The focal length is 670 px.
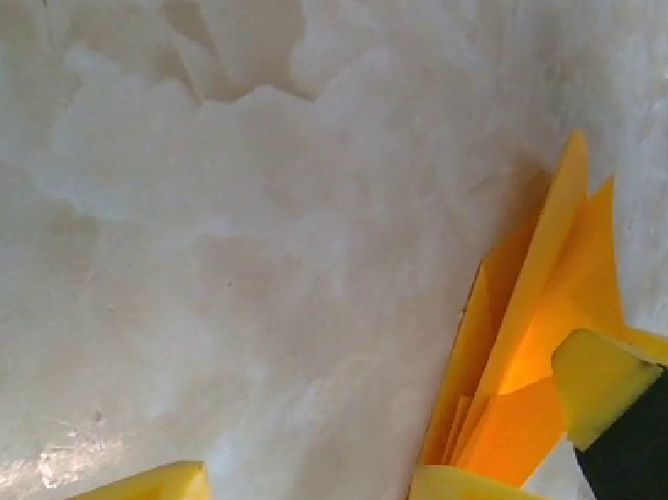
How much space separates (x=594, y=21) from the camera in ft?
0.93

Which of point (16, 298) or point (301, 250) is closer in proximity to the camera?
point (16, 298)

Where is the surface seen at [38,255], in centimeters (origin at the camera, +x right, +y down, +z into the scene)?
(-5.3, 0.1, 11.6)

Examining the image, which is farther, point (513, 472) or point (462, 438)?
point (513, 472)

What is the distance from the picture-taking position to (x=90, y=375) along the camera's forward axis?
12.7 cm

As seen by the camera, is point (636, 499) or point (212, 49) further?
point (636, 499)

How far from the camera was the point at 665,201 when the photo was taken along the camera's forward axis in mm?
393

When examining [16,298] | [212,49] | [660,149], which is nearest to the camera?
[16,298]

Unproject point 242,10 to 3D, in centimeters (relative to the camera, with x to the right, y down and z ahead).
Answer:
(-2.0, -5.2, 14.3)

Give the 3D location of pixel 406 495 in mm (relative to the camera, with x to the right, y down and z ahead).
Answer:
(24, 81, 219)

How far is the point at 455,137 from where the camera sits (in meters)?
0.21

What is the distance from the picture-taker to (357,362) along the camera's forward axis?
0.624 feet

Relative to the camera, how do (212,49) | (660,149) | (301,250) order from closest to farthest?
(212,49) → (301,250) → (660,149)

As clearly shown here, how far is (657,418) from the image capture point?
0.595 feet

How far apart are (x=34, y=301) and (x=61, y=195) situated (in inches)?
0.77

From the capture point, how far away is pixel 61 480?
12.5cm

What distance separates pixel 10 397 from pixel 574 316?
21.8cm

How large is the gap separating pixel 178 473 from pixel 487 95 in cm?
17.7

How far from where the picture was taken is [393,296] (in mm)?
199

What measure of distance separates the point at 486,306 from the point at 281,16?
0.13m

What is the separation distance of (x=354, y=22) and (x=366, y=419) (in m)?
0.11

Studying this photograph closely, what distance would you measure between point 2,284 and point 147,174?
3.5 centimetres

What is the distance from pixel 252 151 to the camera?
0.15 metres
